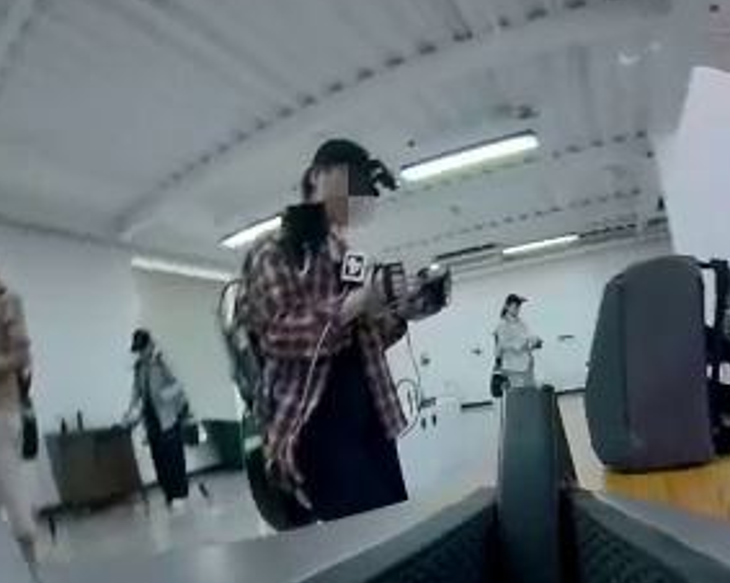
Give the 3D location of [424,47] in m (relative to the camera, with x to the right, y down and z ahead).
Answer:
(0.282, -1.610, 2.375)

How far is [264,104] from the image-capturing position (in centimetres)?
299.2

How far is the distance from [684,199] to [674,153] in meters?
0.467

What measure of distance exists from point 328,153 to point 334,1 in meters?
1.525

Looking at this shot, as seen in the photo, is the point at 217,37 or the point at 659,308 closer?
the point at 659,308

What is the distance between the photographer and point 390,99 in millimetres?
2640

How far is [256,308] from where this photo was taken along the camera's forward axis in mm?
1054

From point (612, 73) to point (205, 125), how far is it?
3229 mm

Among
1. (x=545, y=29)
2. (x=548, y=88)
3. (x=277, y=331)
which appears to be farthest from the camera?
(x=548, y=88)

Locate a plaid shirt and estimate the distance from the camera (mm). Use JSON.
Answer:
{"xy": [290, 334], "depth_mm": 1004}

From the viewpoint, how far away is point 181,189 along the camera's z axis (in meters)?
3.915

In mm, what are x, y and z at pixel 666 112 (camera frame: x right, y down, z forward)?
(2345, -1574, 2376)

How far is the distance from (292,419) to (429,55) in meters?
2.407

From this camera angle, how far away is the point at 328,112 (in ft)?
9.470

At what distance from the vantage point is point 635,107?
2.644 meters

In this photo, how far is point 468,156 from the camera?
307.4cm

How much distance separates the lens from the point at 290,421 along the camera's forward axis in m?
1.003
